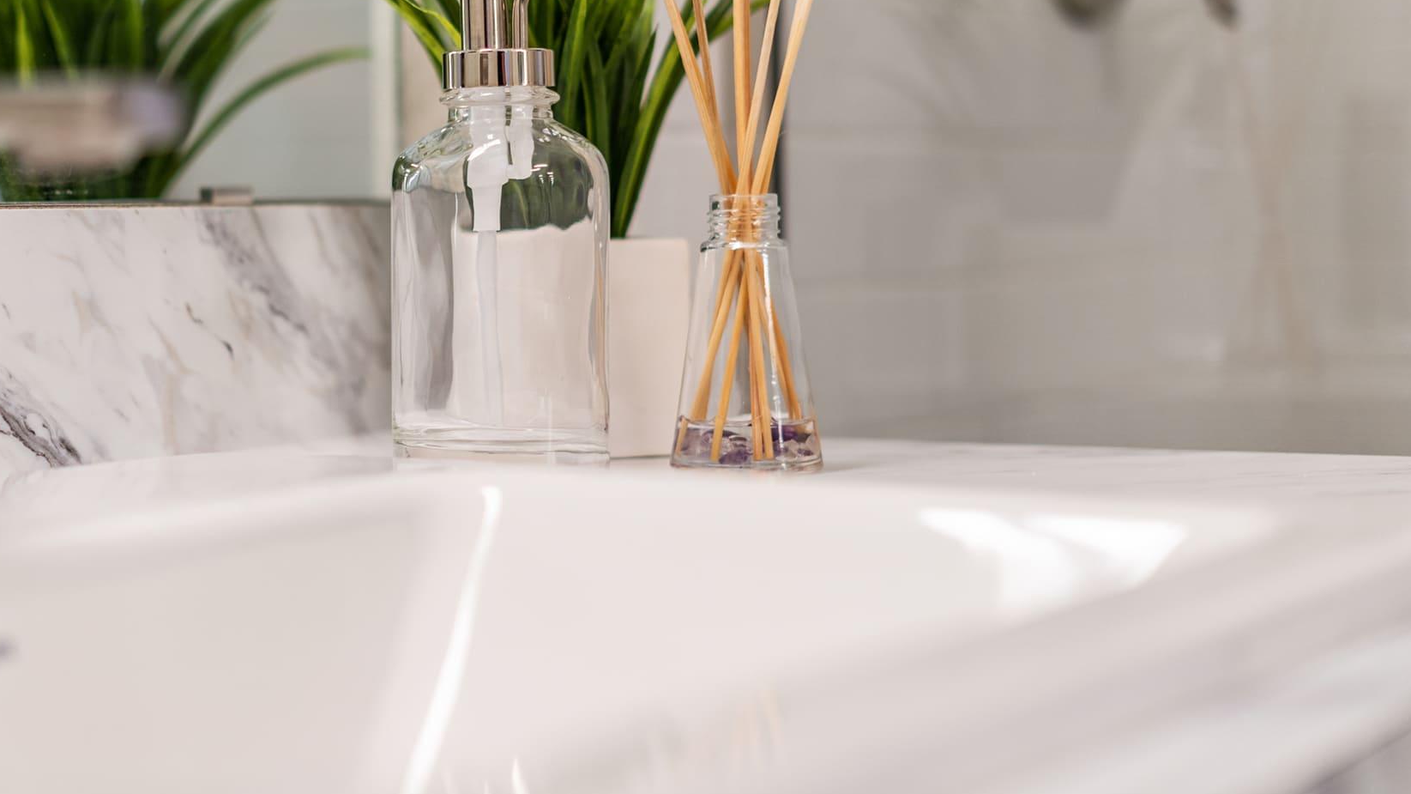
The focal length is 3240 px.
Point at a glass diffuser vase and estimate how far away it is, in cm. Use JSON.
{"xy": [745, 351], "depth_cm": 106.2}
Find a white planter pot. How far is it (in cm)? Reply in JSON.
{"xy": [647, 341], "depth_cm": 112.2}
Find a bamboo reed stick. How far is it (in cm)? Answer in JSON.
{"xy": [772, 124], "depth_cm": 107.5}
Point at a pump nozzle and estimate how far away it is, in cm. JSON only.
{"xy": [509, 11], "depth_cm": 107.3}
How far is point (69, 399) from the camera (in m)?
1.07
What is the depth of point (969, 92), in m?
1.36
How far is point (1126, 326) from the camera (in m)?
1.30
